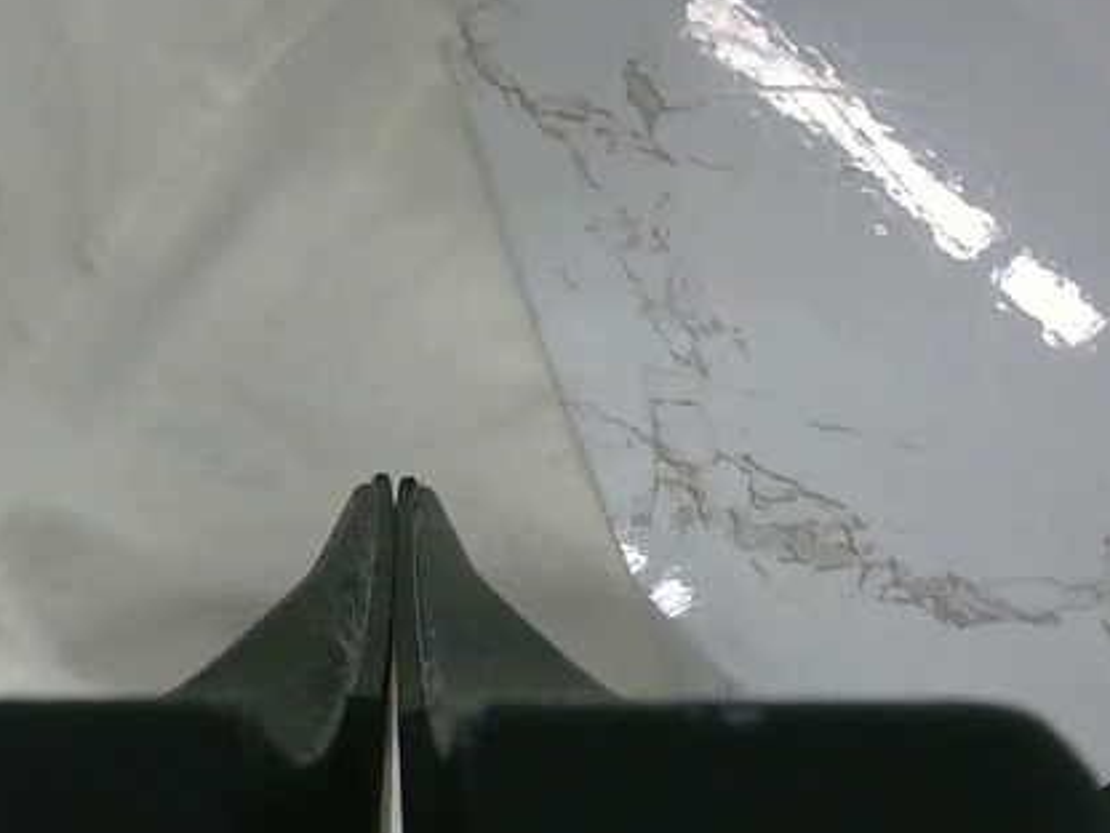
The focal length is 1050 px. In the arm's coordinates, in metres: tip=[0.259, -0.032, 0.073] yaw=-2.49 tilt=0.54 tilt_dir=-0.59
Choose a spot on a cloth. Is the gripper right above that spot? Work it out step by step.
Cloth: at (30, 457)
Where the gripper would land: (458, 360)
Error right in the image: about -0.095 m
Error up in the image: about -0.028 m
Image right, in the arm's axes = (cos(yaw), sin(yaw)) = (cos(-2.49), sin(-2.49)) = (-0.795, -0.606)
Image up, in the arm's axes = (-sin(yaw), cos(yaw)) = (0.606, -0.795)
Move = error right * image right + error up * image up = -0.095 * (-0.795, -0.606) + (-0.028) * (0.606, -0.795) = (0.059, 0.080) m
Goal = tip + move = (0.259, -0.032) + (0.059, 0.080) = (0.318, 0.048) m
Length of the move = sqrt(0.059^2 + 0.080^2) = 0.099 m
Lined up (within 0.02 m)? 0.099 >= 0.02, so no
